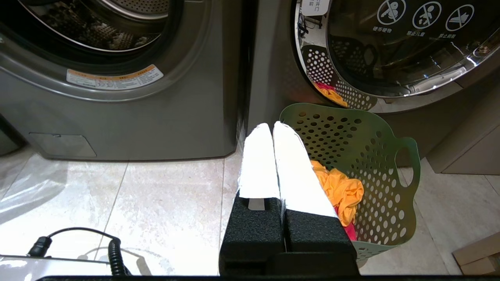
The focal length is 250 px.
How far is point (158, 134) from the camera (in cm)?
77.6
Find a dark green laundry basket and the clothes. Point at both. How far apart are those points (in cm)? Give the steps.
Dark green laundry basket: pixel (371, 156), depth ≈ 70.5 cm
Clothes: pixel (341, 191), depth ≈ 68.1 cm
Offset in the image plane ≈ 13.1 cm
Depth offset = 70.5 − 68.1 = 2.4 cm
Straight-line distance = √(offset in the image plane² + depth offset²) = √(13.1² + 2.4²) = 13.3 cm
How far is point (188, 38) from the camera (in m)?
0.59
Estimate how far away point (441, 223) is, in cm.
82.1
